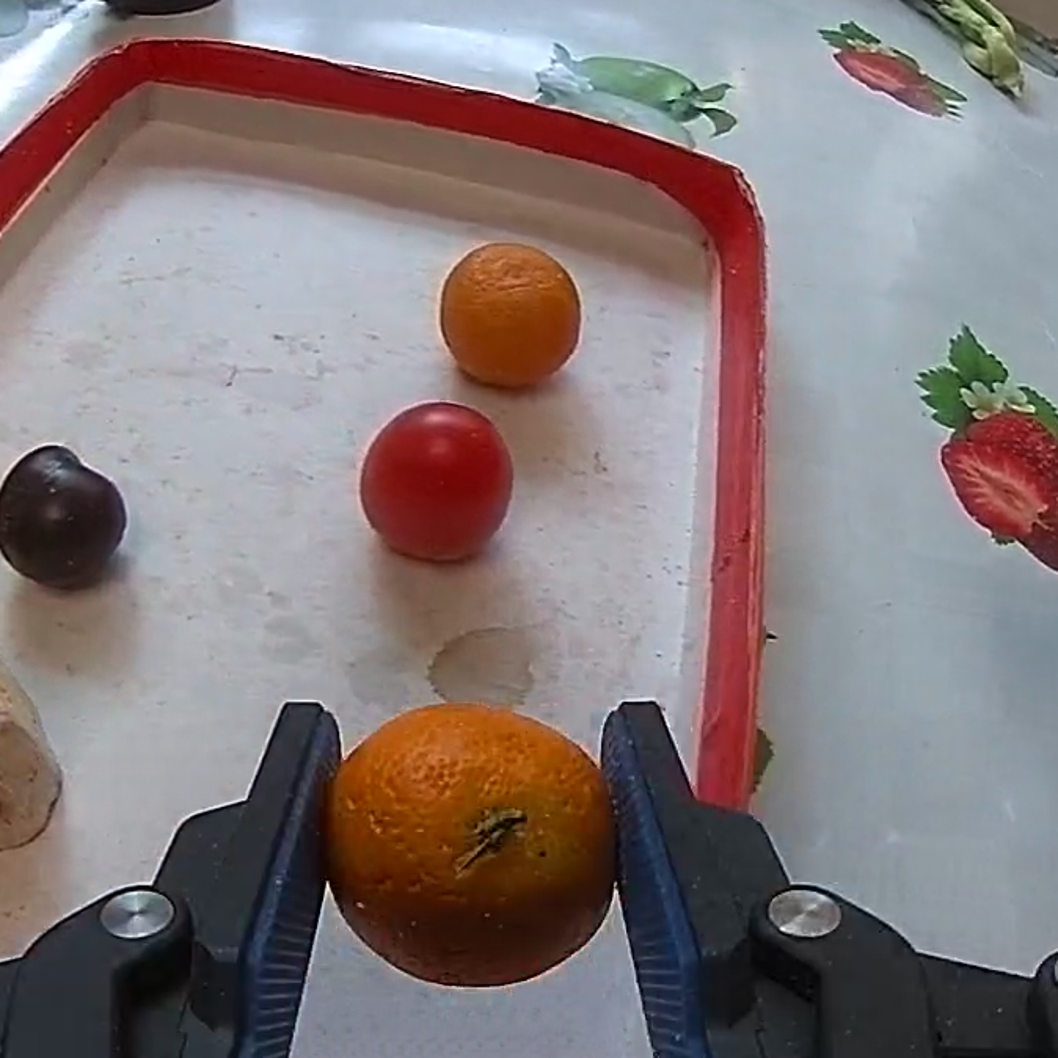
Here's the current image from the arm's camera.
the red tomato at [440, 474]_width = 3.0 centimetres
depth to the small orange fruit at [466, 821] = 9.9 centimetres
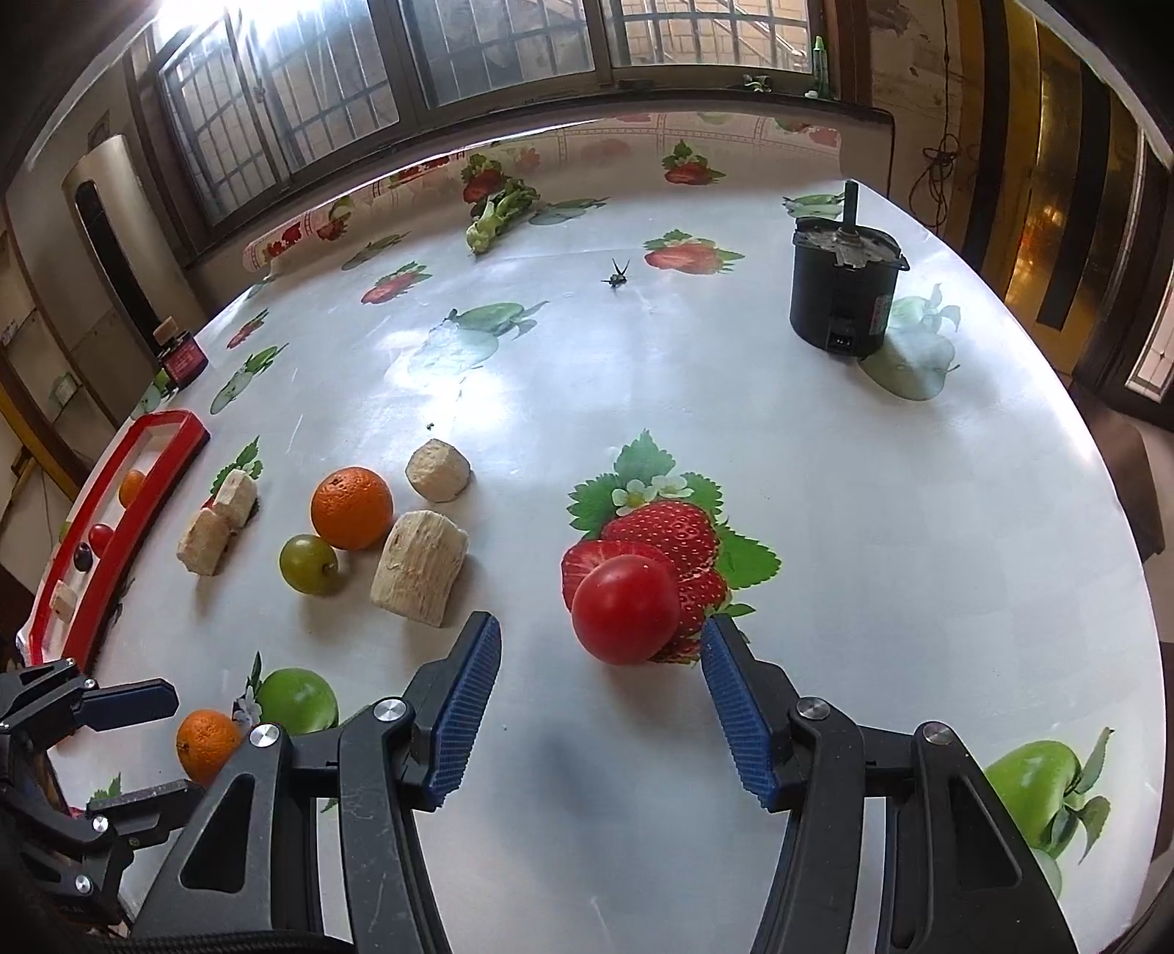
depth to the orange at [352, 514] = 15.9 centimetres
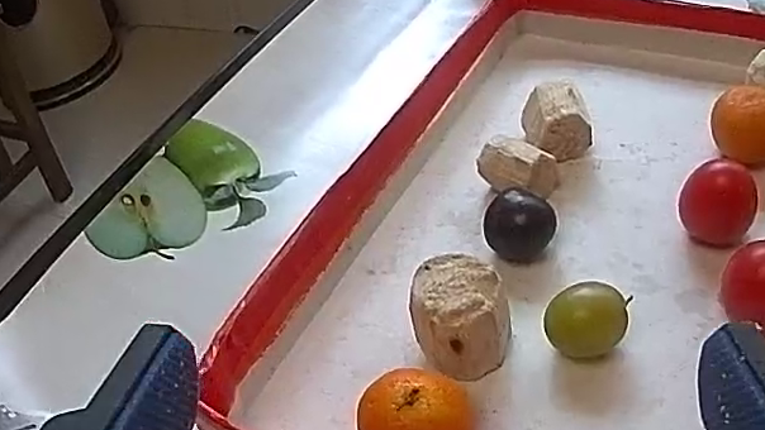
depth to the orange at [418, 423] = 21.3 centimetres
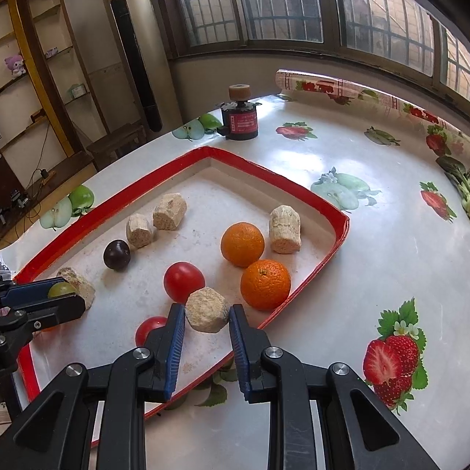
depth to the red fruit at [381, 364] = 11.3 centimetres
